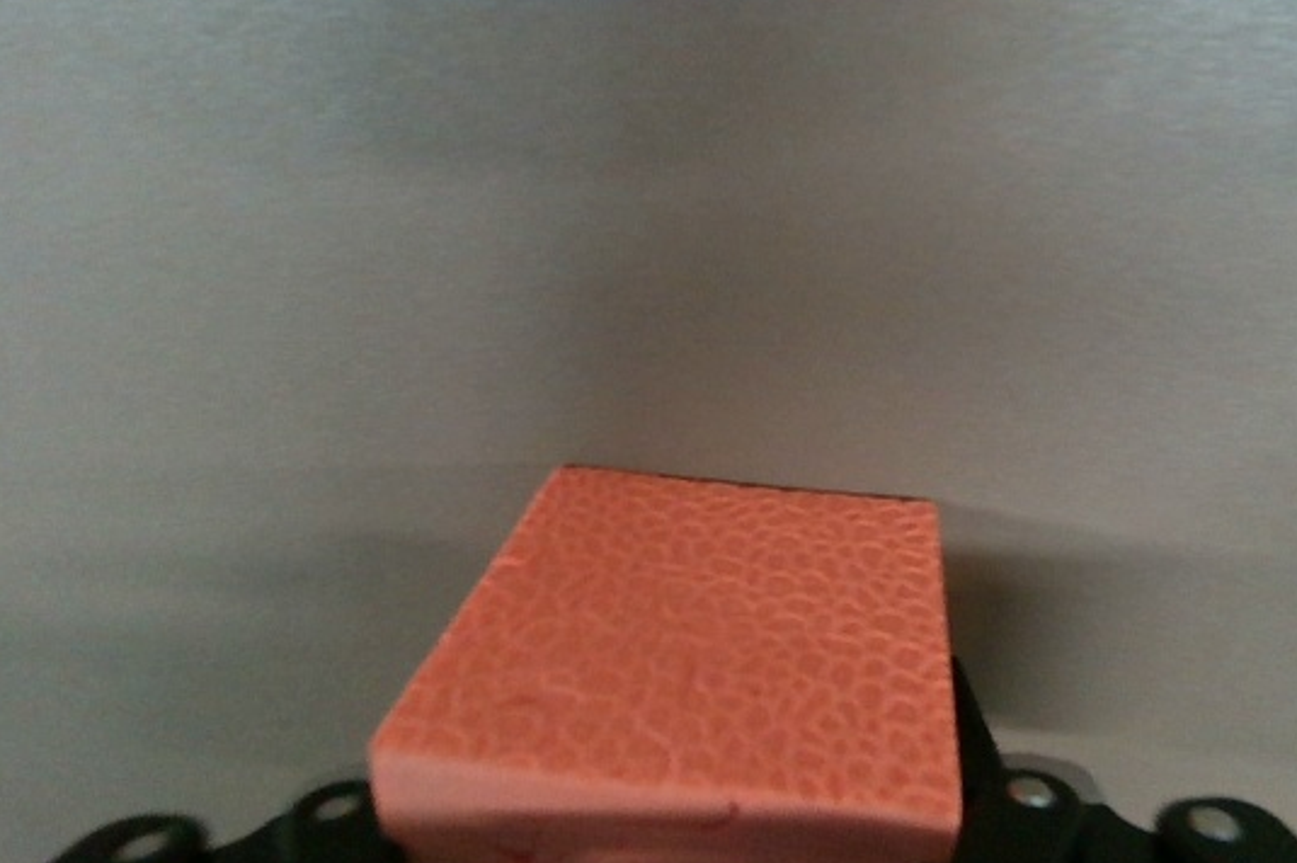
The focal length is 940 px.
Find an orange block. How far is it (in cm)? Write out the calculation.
Location: (675, 726)
Edge pixels: (401, 700), (951, 700)
Size in the image = 951 - 401 = 550 px
Actual size ~ 6.4 cm
Depth = focal length * actual size / size in the image = 940 * 6.4 / 550 = 10.9 cm
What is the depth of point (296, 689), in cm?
17.4
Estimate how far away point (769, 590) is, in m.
0.126
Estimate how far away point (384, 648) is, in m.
0.168
